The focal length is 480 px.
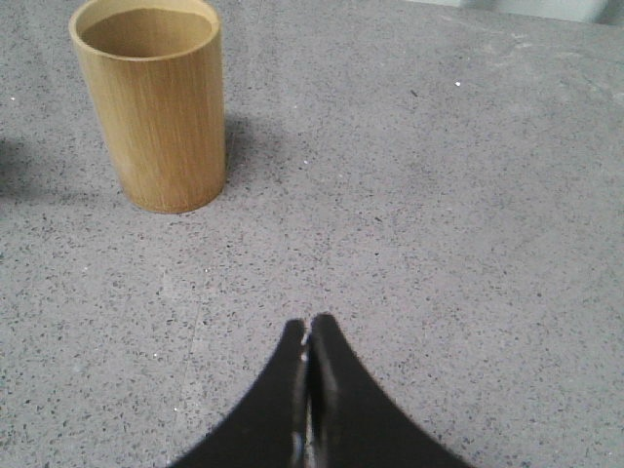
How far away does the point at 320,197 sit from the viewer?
37.8cm

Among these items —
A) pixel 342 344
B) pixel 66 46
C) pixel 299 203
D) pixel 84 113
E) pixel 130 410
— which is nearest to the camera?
pixel 342 344

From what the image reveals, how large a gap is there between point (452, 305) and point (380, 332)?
57 mm

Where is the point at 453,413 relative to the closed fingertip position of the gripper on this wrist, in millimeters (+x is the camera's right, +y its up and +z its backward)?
(82, -79, -165)

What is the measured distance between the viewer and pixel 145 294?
0.309 m

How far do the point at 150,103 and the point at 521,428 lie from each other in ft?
0.926

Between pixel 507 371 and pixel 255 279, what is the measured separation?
0.559 feet

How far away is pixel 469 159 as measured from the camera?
0.425m

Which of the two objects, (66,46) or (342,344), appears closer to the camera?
(342,344)

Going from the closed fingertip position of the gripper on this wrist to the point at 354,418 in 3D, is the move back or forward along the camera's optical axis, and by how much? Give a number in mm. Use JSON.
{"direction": "back", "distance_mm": 44}

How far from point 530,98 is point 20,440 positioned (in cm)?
50.7

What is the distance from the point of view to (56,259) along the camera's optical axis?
0.317m

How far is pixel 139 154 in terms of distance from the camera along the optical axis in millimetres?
303

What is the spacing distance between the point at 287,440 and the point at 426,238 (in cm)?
31.1

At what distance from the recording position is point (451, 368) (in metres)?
0.300

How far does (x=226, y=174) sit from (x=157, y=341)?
5.76 inches

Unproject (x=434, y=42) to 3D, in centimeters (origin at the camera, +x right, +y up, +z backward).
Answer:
(14.1, 20.3, -54.3)

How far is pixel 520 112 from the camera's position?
47.7 cm

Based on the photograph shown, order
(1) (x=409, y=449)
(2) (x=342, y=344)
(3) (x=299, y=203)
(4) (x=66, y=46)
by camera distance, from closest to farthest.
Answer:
(1) (x=409, y=449)
(2) (x=342, y=344)
(3) (x=299, y=203)
(4) (x=66, y=46)

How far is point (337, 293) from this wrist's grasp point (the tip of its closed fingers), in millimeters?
209

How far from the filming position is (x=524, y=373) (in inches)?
11.89

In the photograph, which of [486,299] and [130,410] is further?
[486,299]

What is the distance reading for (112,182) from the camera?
36.3 centimetres

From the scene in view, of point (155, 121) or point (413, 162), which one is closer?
point (155, 121)

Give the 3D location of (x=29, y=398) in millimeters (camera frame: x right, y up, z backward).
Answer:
(-152, -95, -263)

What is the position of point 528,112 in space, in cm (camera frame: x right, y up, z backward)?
(21.8, 10.9, -47.9)

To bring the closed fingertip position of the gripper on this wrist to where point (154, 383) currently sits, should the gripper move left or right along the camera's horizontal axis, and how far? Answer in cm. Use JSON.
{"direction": "left", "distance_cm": 9.1}
